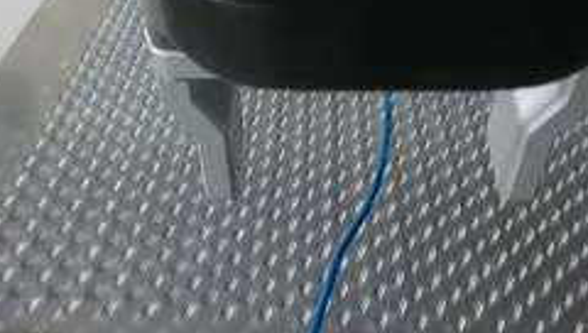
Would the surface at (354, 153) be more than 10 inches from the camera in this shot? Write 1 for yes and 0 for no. 1
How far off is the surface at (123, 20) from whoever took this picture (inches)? 25.5
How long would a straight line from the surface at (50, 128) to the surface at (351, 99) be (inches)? 8.5
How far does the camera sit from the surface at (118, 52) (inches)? 23.7
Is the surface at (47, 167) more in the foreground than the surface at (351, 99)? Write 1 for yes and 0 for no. 1
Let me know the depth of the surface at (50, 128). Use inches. 20.3
